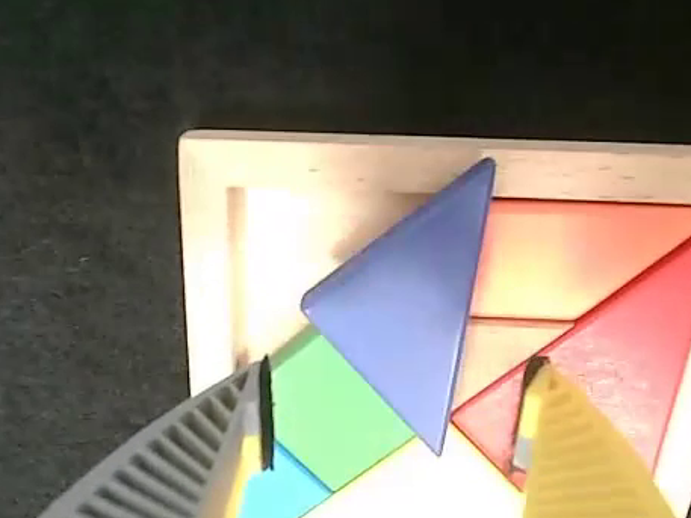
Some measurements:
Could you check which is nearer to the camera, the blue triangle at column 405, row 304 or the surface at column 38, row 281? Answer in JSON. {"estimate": "blue triangle at column 405, row 304"}
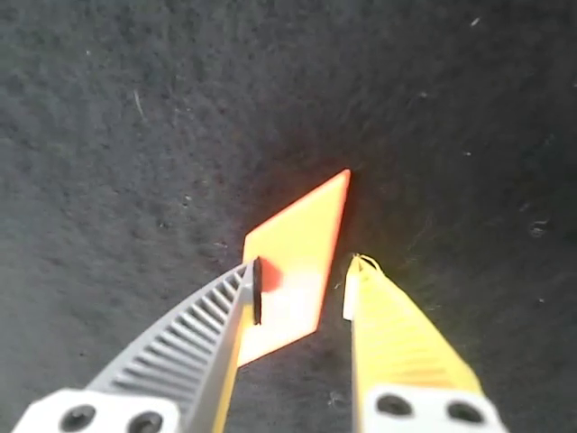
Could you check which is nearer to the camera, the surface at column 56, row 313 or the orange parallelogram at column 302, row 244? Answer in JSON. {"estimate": "orange parallelogram at column 302, row 244"}
